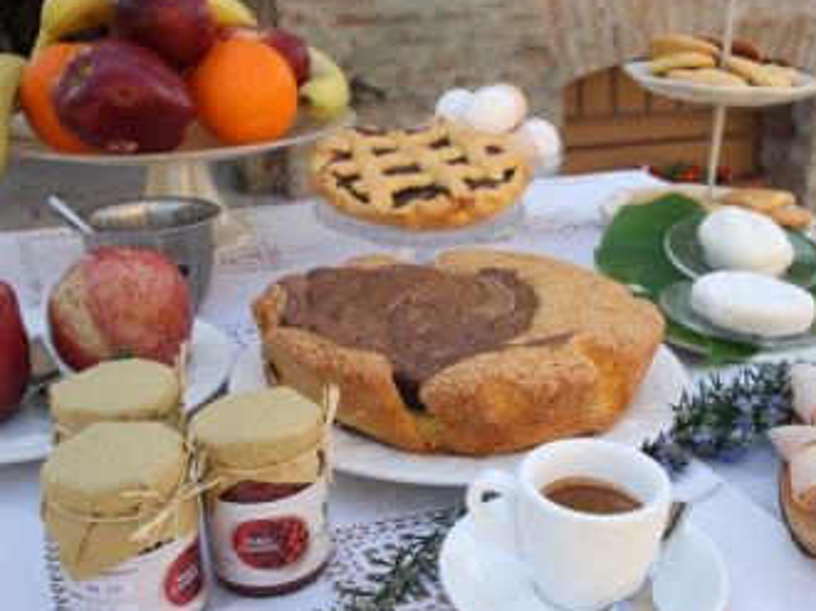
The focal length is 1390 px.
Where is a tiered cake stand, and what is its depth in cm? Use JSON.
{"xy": [189, 164], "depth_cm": 123.1}
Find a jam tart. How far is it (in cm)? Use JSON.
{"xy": [419, 176], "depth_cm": 114.8}
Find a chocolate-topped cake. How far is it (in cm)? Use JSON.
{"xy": [461, 350], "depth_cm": 89.6}
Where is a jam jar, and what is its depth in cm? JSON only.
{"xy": [265, 488], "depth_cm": 74.0}
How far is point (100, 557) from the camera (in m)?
0.701
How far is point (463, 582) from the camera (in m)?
0.766
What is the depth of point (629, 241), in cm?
118.5
